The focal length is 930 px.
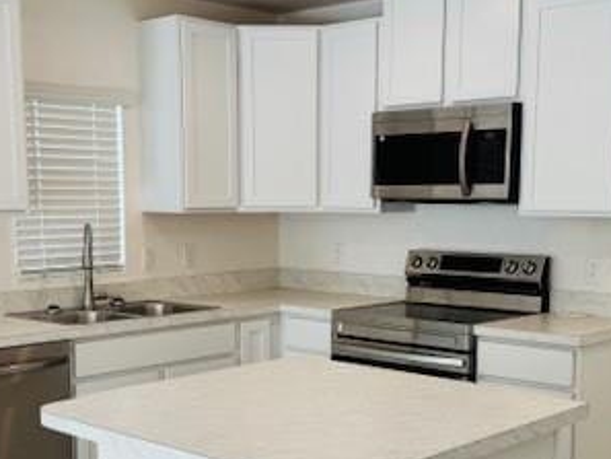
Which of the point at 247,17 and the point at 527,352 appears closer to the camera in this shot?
the point at 527,352

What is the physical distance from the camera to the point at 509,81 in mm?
3991

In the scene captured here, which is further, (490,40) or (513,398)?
(490,40)

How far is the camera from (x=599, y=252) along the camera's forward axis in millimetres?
4106

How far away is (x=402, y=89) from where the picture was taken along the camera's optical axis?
4352 mm

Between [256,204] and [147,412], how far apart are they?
8.38 feet

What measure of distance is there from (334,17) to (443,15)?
1065mm

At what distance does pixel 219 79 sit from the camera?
184 inches

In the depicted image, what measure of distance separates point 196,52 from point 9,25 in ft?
3.38

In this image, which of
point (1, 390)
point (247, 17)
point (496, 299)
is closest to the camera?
point (1, 390)

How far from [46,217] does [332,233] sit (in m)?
1.61

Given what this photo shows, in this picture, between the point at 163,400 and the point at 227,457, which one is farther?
the point at 163,400

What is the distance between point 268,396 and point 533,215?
1.89 m

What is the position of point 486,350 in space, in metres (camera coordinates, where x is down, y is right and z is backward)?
(0.50, 0.75, -3.80)

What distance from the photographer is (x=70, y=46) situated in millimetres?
4383

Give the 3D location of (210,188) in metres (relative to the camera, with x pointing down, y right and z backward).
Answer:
(-0.20, -0.47, -4.66)

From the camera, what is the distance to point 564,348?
3576mm

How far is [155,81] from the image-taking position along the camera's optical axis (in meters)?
4.63

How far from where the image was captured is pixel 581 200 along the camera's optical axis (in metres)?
3.83

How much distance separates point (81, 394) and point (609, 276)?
2.32m

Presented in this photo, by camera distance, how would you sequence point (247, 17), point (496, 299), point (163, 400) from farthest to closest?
1. point (247, 17)
2. point (496, 299)
3. point (163, 400)

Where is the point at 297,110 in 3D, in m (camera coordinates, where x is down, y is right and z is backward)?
(-0.59, -0.04, -4.74)

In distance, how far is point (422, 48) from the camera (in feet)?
14.0
